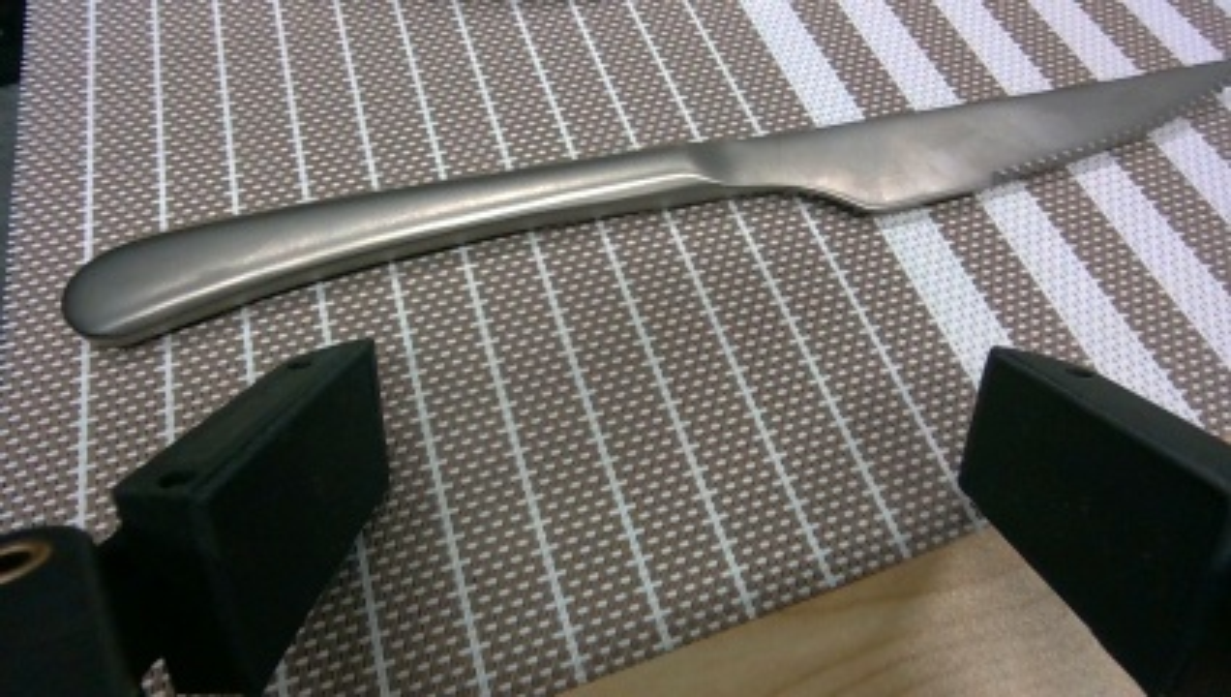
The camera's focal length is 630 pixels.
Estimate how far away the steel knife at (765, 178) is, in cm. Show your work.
Actual size ~ 21.7 cm
Endpoints: (61, 301), (1187, 105)
Size in the image = sqrt((1187 - 61)**2 + (301 - 105)**2) = 1143 px
Depth = focal length * actual size / size in the image = 630 * 21.7 / 1143 = 12.0 cm
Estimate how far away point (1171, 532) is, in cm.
6.0
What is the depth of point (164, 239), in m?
0.11
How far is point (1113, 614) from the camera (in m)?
0.07
